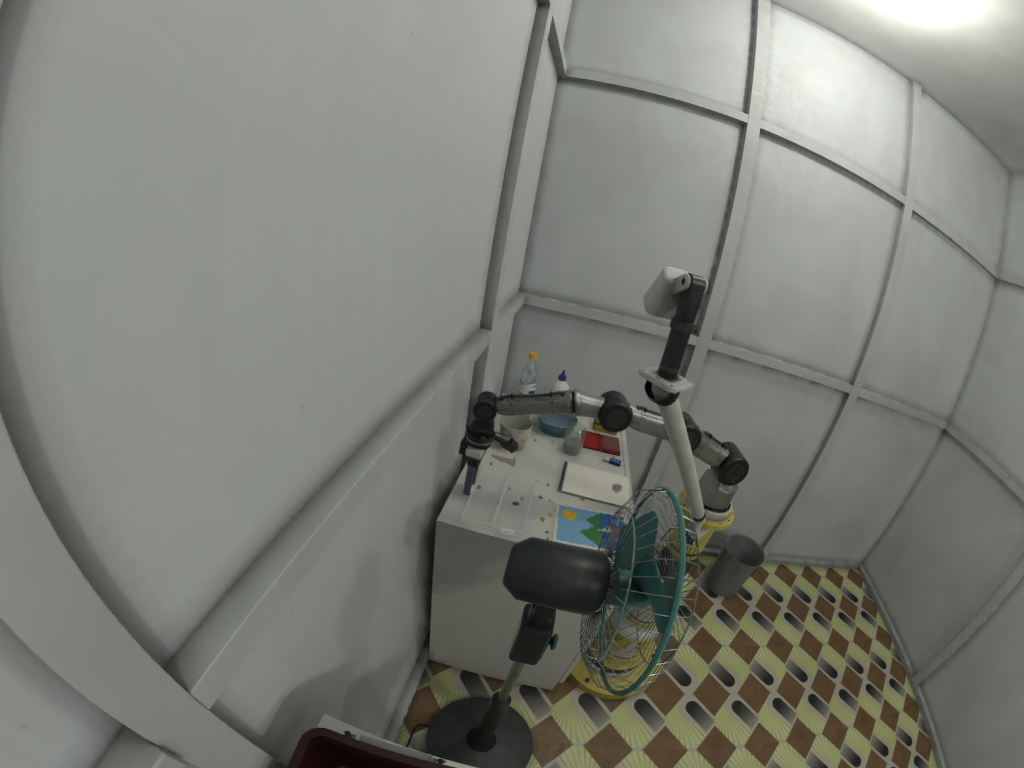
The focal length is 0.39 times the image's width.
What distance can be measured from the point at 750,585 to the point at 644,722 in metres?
1.08

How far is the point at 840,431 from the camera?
1.50 metres

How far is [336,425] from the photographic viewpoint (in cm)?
43.4

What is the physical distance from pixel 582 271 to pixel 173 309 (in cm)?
150.2

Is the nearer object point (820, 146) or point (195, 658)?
point (195, 658)

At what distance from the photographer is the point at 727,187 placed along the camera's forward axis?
1282 millimetres

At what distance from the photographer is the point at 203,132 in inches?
6.11

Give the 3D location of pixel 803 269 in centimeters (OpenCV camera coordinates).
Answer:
(124.4, -48.9, 132.5)

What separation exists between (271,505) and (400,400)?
0.32 meters

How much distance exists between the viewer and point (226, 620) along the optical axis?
9.20 inches

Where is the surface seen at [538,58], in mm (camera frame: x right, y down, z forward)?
(66, -816, 759)

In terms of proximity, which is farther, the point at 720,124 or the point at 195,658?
the point at 720,124

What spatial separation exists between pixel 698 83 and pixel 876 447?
6.692 feet

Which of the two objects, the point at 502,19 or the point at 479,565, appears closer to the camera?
the point at 502,19

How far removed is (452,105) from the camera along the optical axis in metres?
0.49

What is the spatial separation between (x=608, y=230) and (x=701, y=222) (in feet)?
1.26

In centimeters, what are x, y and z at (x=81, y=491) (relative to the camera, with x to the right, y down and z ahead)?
(-24.3, 6.1, 12.2)

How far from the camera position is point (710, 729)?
0.99m

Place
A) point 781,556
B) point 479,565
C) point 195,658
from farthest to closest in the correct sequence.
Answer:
point 781,556
point 479,565
point 195,658

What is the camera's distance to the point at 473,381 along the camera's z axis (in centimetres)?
113.6

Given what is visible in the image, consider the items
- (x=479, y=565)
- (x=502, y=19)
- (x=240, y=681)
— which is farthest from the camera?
(x=479, y=565)

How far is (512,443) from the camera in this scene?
92.3 centimetres

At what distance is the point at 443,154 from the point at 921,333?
91.40 inches
